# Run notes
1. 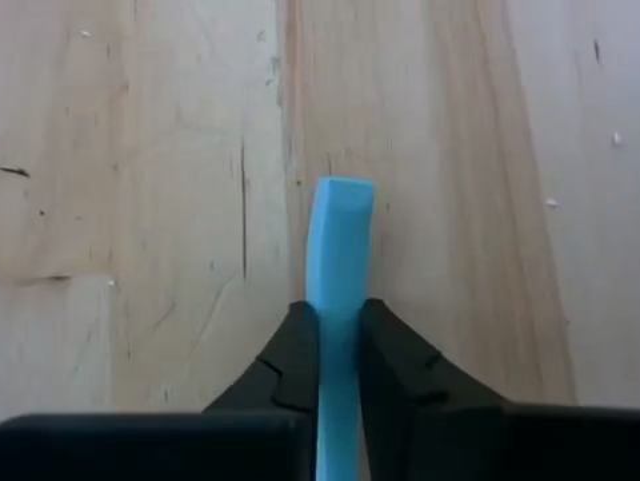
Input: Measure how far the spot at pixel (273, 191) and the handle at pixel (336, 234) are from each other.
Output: approx 2.0 centimeters
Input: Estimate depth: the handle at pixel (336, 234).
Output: 10.4 centimeters, roughly.
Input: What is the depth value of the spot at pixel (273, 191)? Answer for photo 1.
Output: 10.9 centimeters, roughly.
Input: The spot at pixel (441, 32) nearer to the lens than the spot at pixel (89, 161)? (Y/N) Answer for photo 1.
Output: N.
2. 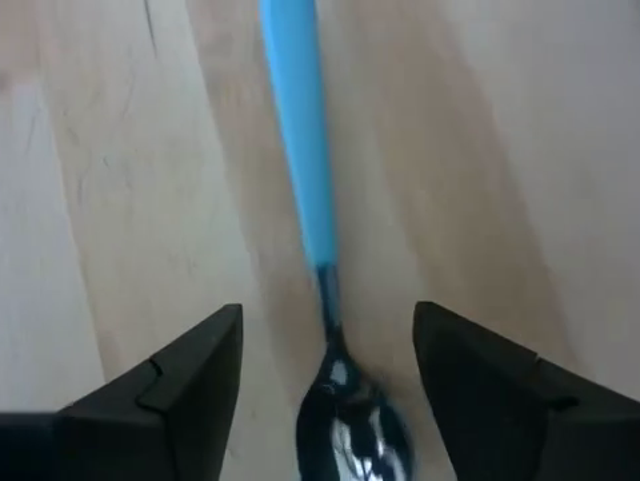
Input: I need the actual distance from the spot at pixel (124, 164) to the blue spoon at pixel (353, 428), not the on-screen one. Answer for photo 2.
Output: I get 9.4 centimeters.
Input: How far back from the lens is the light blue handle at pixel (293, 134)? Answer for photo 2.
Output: The light blue handle at pixel (293, 134) sits about 11.5 centimeters away.
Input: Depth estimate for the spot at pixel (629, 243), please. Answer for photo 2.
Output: It's roughly 12.8 centimeters from the lens.
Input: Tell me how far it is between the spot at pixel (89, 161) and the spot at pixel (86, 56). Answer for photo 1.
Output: Around 2.7 centimeters.
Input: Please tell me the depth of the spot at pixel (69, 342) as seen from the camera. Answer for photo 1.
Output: The depth is 9.6 centimeters.
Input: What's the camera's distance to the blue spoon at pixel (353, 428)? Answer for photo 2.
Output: Its depth is about 10.7 centimeters.
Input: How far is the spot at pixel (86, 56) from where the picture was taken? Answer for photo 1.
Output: Roughly 10.5 centimeters.
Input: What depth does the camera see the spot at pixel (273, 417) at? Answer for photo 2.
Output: I'd say 11.2 centimeters.
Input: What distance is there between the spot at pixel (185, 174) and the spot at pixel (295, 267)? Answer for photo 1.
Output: Approximately 3.6 centimeters.
